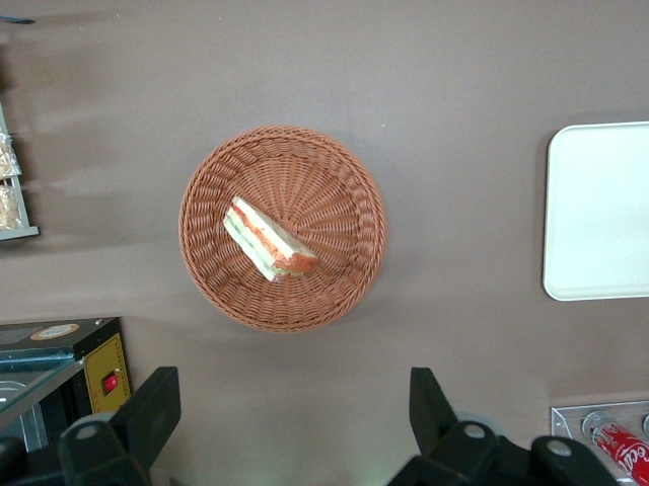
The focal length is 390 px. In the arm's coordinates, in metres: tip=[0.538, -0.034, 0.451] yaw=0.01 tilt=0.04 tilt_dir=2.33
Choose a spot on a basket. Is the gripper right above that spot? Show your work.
Basket: pixel (294, 172)
Spot straight below the gripper: (324, 242)
Offset right in the picture ≈ -0.042 m
Offset up in the picture ≈ 0.105 m
Picture right, in the arm's axes = (cos(yaw), sin(yaw)) = (cos(0.01), sin(0.01)) = (1.000, 0.010)
Picture up, in the arm's axes = (-sin(yaw), cos(yaw)) = (-0.010, 1.000)
Move = offset right * picture right + offset up * picture up = -0.042 * (1.000, 0.010) + 0.105 * (-0.010, 1.000) = (-0.043, 0.105) m
Goal = tip + move = (0.538, -0.034) + (-0.043, 0.105) = (0.495, 0.071) m
Distance to move = sqrt((-0.043)^2 + 0.105^2) = 0.113 m
Lined up (within 0.02 m)? 0.113 >= 0.02, so no
